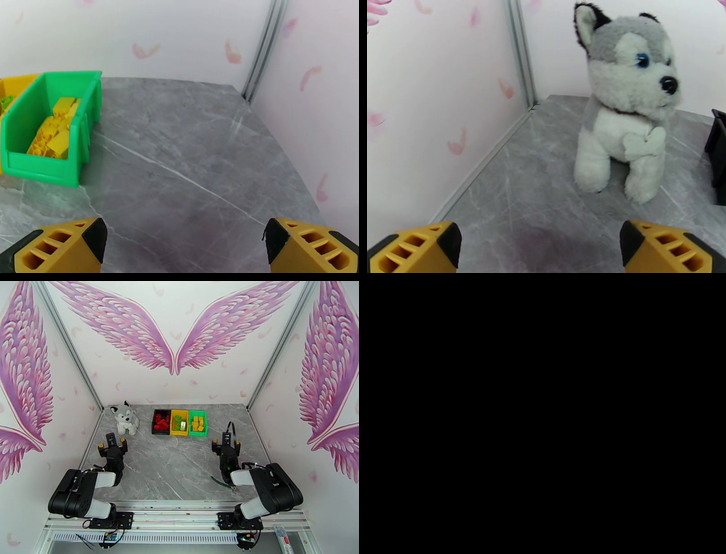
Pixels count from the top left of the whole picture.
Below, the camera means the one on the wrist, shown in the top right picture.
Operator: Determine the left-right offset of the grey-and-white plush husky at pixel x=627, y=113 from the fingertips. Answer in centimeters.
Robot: Right by 8.9 centimetres.
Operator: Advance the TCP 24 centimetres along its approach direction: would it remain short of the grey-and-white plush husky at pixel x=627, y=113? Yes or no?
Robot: No.
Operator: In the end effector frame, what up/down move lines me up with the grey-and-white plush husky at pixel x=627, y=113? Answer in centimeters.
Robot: Up by 2.6 centimetres.
